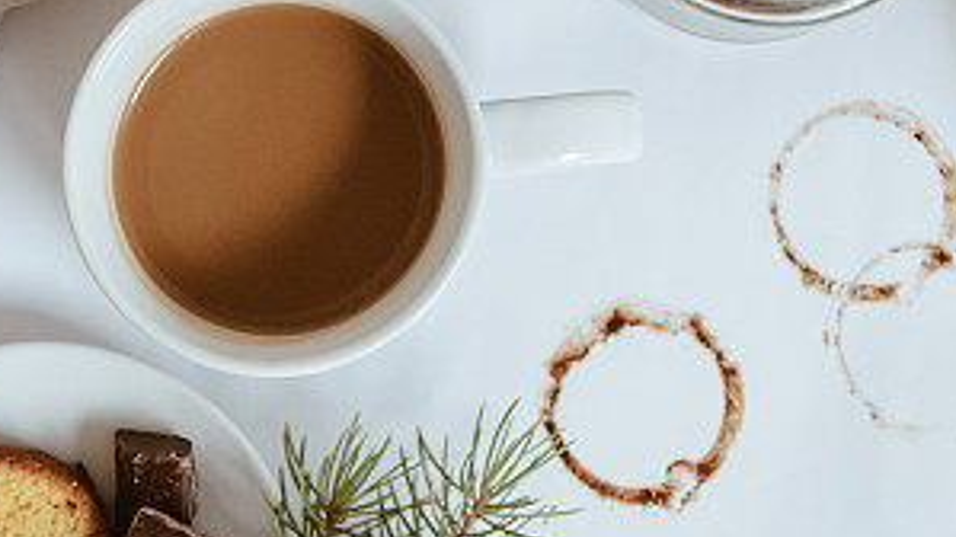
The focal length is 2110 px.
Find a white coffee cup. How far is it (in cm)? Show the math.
Location: (455, 116)
Edges: (65, 174), (641, 123)
Span in pixels = sqrt((641 - 65)^2 + (174 - 123)^2) = 578 px
True span: about 12.9 cm
Depth = focal length * true span / span in pixels = 2110 * 12.9 / 578 = 47.1 cm
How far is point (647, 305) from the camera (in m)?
0.52
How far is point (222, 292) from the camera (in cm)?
48.9
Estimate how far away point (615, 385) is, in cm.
51.5
